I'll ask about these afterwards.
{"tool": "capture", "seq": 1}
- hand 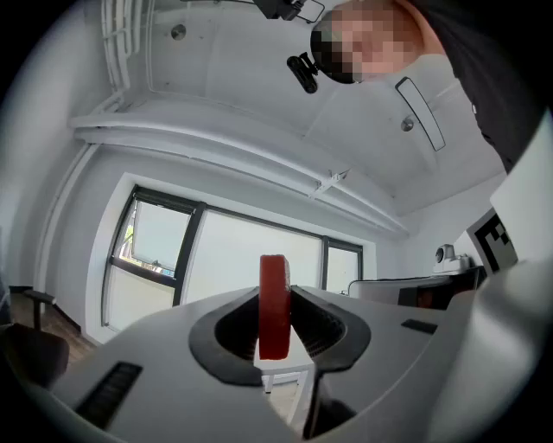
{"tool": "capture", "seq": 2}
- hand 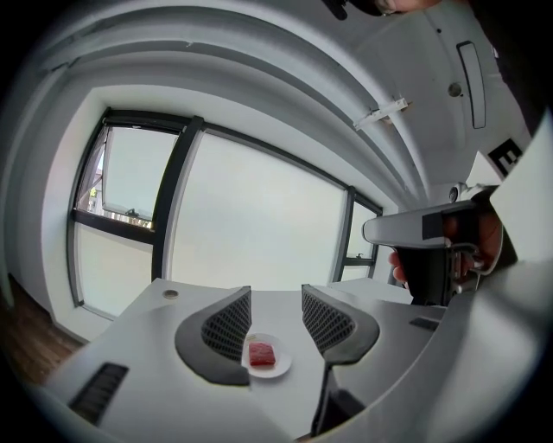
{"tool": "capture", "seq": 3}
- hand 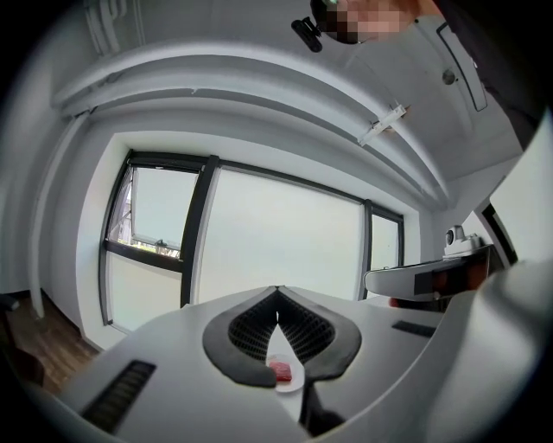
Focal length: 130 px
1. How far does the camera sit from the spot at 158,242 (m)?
0.89 m.
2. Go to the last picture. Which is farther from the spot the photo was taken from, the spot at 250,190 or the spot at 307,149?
The spot at 250,190.
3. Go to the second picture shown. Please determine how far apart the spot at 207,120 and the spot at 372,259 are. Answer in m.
2.54 m.
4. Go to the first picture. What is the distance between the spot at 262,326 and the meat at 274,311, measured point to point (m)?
0.01 m.
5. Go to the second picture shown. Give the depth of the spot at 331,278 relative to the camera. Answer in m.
1.40 m.
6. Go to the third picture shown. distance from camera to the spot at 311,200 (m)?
1.20 m.
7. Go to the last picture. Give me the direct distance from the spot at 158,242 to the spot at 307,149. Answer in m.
1.42 m.
